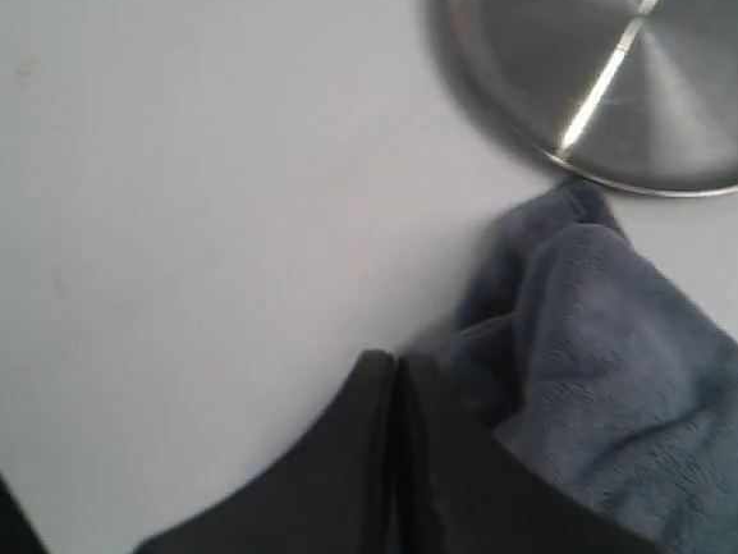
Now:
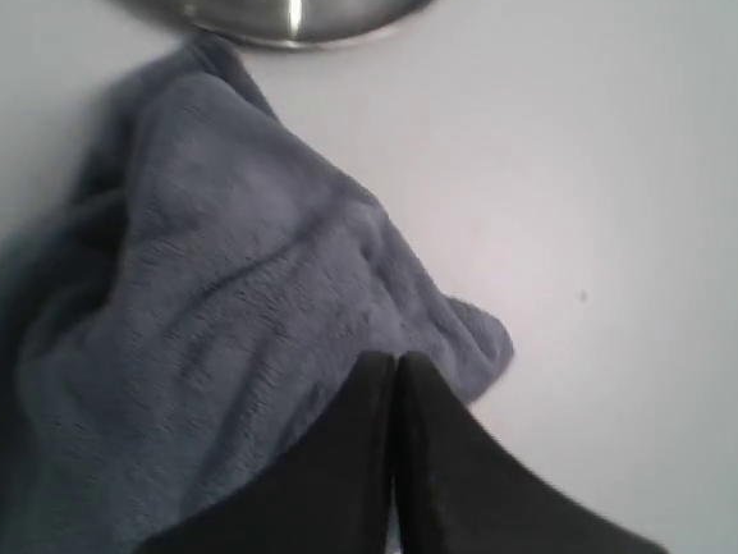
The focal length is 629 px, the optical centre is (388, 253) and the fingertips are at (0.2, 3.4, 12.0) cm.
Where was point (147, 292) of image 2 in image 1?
[564, 431]
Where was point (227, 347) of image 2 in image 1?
[642, 508]
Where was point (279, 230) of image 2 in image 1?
[682, 393]
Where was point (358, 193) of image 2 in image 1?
out of view
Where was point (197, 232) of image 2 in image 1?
[606, 380]
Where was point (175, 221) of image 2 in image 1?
[585, 366]
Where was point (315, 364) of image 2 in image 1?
[731, 549]
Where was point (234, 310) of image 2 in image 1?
[647, 470]
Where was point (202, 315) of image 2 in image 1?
[616, 467]
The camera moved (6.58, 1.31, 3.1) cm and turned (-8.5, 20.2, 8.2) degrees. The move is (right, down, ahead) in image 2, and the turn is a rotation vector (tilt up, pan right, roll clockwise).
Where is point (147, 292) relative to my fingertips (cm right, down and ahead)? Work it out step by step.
In image 1: (564, 431)
Lens distortion: small
With the camera's turn undone = (564, 431) rotated by (8.5, -20.2, -8.2) degrees = (352, 319)
Shift in x = 352 - 147 = 205 px
Pixels from centre = 352 - 388 = -36 px
Depth = (focal length * move right - pixels from centre * move ahead) / shift = (629 * 6.58 - (-36) * 3.1) / 205 = (4138.82 - (-111.6)) / 205 = 4250.42 / 205 = 20.7 cm
Right of the camera = (x - centre x) * depth / focal length = (147 - 388) * 20.7 / 629 = -7.9 cm
Down from the camera = (y - centre y) * depth / focal length = (292 - 253) * 20.7 / 629 = 1.3 cm
From the fingertips = (right, down, depth) - fingertips = (-7.9, 1.3, 20.7) - (0.2, 3.4, 12.0) = (-8.1, -2.1, 8.7) cm
Between the fingers? no
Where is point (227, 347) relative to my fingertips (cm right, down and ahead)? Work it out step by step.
In image 1: (642, 508)
Lens distortion: small
With the camera's turn undone = (642, 508) rotated by (8.5, -20.2, -8.2) degrees = (426, 370)
Shift in x = 426 - 227 = 199 px
Pixels from centre = 426 - 388 = 38 px
Depth = (focal length * move right - pixels from centre * move ahead) / shift = (629 * 6.58 - 38 * 3.1) / 199 = (4138.82 - 117.8) / 199 = 4021.02 / 199 = 20.2 cm
Right of the camera = (x - centre x) * depth / focal length = (227 - 388) * 20.2 / 629 = -5.2 cm
Down from the camera = (y - centre y) * depth / focal length = (347 - 253) * 20.2 / 629 = 3.0 cm
From the fingertips = (right, down, depth) - fingertips = (-5.2, 3.0, 20.2) - (0.2, 3.4, 12.0) = (-5.4, -0.4, 8.2) cm
Between the fingers? no
